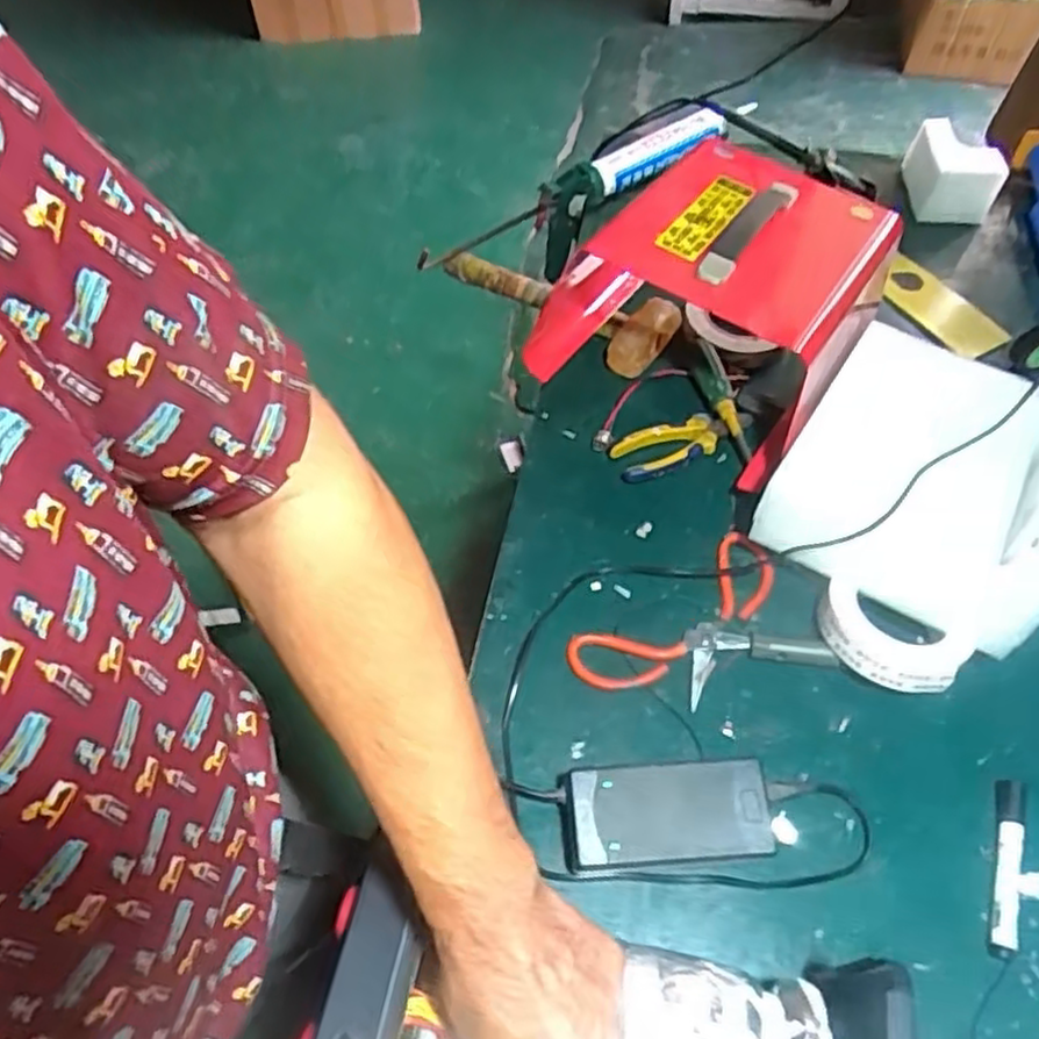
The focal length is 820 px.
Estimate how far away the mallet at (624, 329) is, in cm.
94.6
